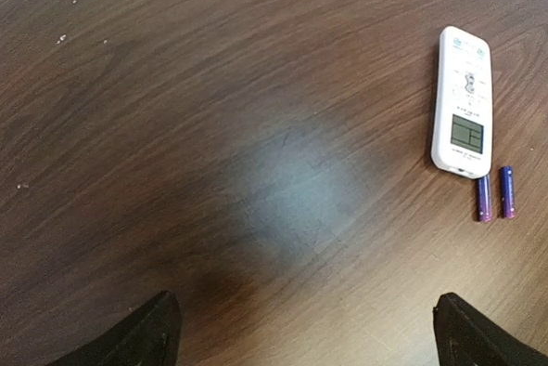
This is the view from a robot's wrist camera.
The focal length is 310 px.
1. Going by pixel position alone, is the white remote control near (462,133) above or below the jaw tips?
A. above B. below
A. above
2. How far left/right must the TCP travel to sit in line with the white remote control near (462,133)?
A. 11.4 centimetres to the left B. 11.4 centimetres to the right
B. 11.4 centimetres to the right
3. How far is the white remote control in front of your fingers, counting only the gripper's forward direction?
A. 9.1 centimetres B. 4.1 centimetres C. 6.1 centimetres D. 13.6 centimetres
D. 13.6 centimetres
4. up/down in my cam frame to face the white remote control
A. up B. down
A. up
